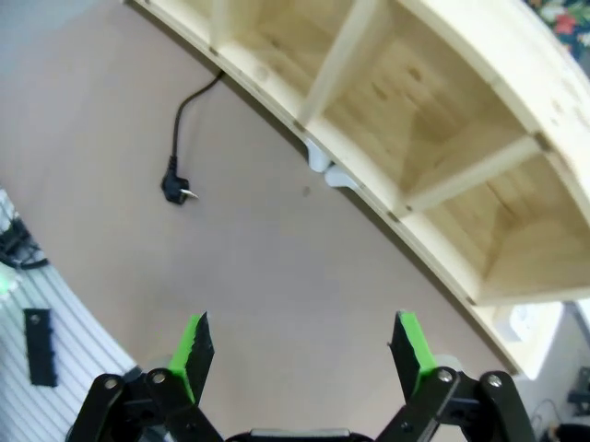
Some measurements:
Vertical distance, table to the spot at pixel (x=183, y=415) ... 375 millimetres
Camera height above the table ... 468 millimetres
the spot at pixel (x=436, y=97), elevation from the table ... 126 millimetres
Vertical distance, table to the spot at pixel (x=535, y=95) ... 337 millimetres
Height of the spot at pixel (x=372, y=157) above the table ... 71 millimetres
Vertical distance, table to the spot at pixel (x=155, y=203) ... 0 millimetres
